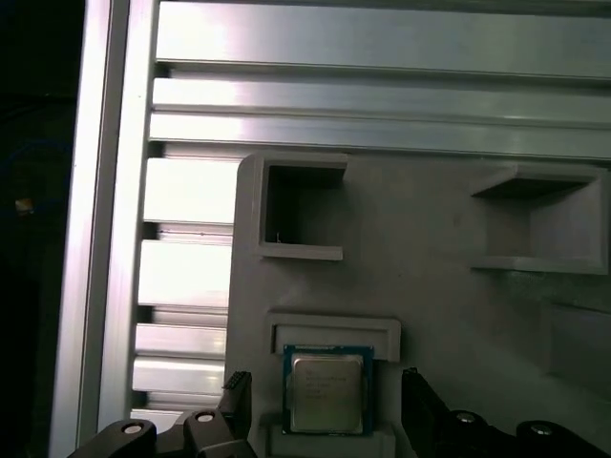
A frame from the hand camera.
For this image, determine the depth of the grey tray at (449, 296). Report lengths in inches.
6.7 inches.

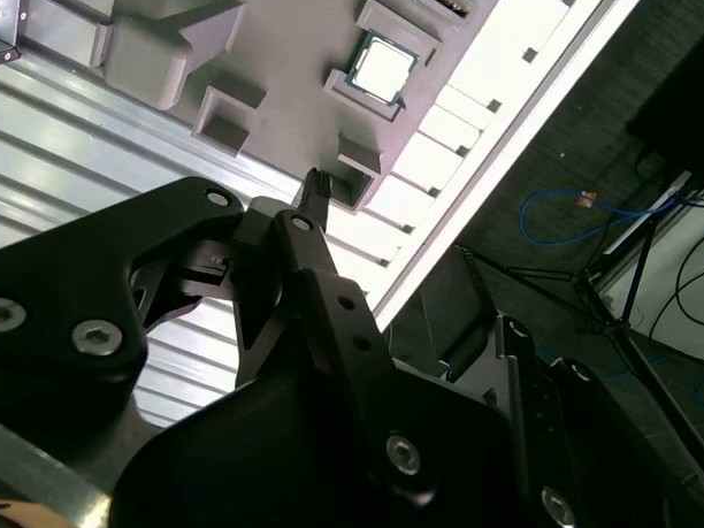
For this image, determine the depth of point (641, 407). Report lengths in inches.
72.1 inches.

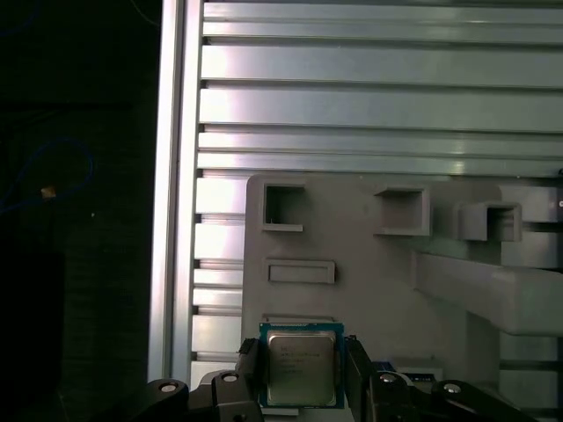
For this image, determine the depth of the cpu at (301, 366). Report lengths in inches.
5.8 inches.

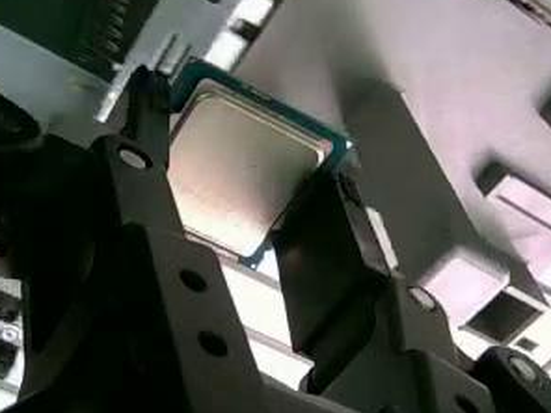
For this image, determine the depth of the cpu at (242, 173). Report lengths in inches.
6.0 inches.

